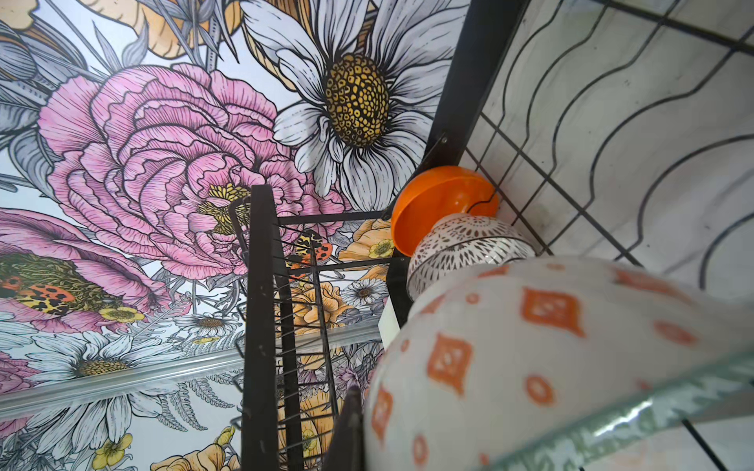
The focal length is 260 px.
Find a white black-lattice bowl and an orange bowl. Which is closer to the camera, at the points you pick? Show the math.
White black-lattice bowl: at (467, 239), depth ≈ 20.3 cm
Orange bowl: at (446, 192), depth ≈ 28.1 cm
Depths: 20.3 < 28.1
Closer: white black-lattice bowl
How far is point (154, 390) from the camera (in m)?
0.665
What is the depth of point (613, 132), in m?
0.160
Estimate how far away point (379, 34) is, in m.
0.269
